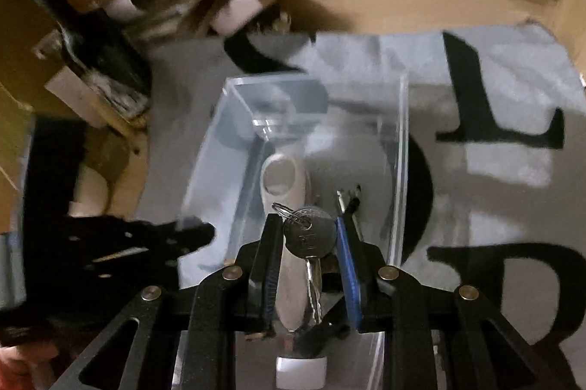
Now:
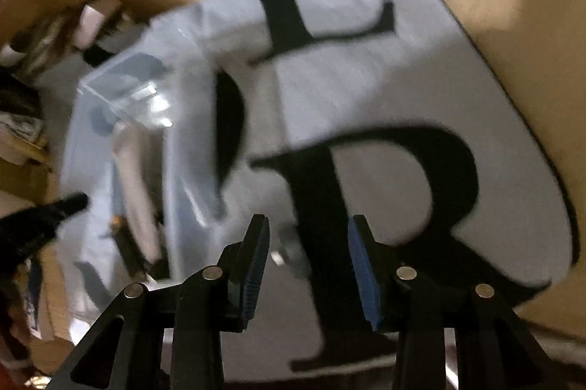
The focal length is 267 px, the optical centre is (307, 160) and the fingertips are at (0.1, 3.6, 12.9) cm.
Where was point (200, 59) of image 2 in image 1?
[378, 106]
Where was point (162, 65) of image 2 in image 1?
[330, 95]
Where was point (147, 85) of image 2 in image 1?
[311, 113]
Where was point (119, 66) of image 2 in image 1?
[292, 82]
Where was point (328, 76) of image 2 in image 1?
[508, 177]
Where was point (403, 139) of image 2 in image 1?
[554, 261]
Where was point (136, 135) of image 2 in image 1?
[303, 177]
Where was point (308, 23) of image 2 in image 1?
[494, 109]
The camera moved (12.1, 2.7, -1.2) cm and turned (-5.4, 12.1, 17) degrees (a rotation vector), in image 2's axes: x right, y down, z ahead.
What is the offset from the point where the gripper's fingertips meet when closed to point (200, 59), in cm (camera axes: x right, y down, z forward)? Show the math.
In image 1: (378, 106)
Lens distortion: too large to triangulate
Depth ≈ 24.7 cm
Right of the camera ≈ -11.2 cm
Down from the camera ≈ -10.5 cm
From the fingertips = (right, down, depth) - fingertips = (-11.2, -10.5, 24.7) - (0.1, 3.6, 12.9) = (-11.3, -14.1, 11.8) cm
Would closing now pinch that exact spot? no
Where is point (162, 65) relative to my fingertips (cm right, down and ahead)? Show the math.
In image 1: (330, 95)
Lens distortion: too large to triangulate
Depth ≈ 24.6 cm
Right of the camera ≈ -15.8 cm
Down from the camera ≈ -10.4 cm
From the fingertips = (right, down, depth) - fingertips = (-15.8, -10.4, 24.6) - (0.1, 3.6, 12.9) = (-15.9, -14.0, 11.7) cm
Would closing now pinch that exact spot? no
